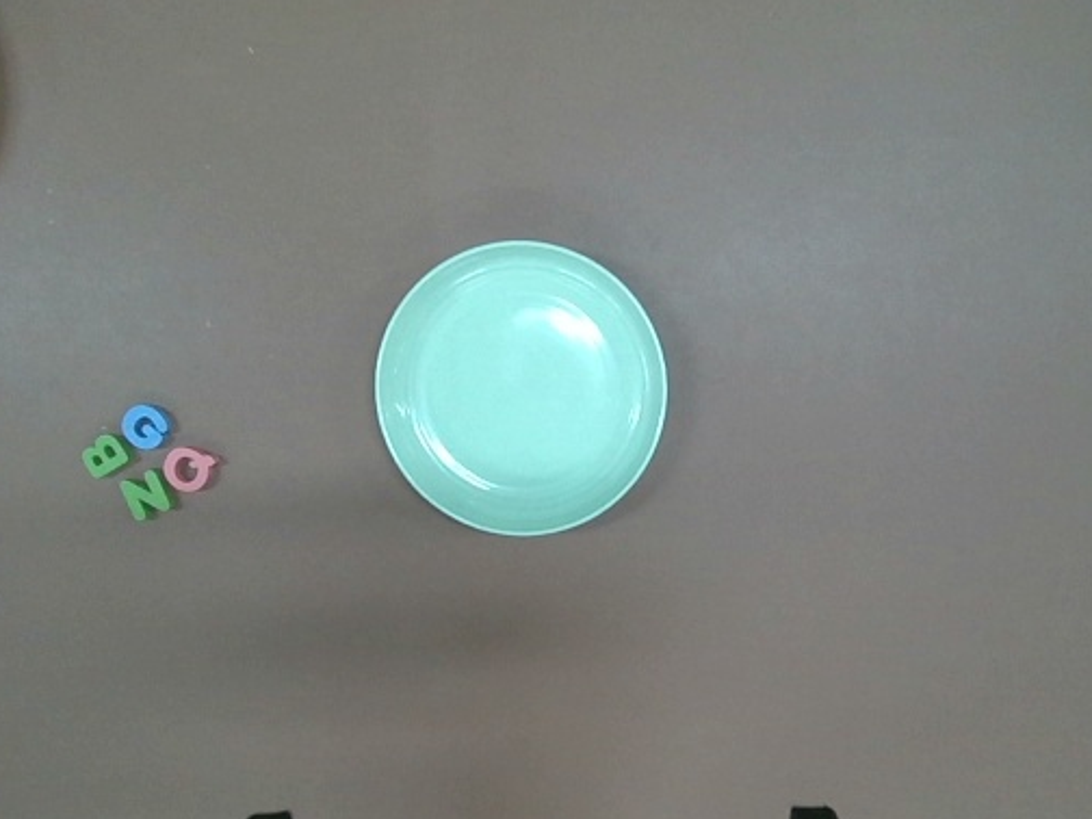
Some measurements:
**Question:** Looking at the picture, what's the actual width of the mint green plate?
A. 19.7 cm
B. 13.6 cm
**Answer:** A. 19.7 cm

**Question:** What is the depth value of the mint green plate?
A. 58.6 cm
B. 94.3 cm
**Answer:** A. 58.6 cm

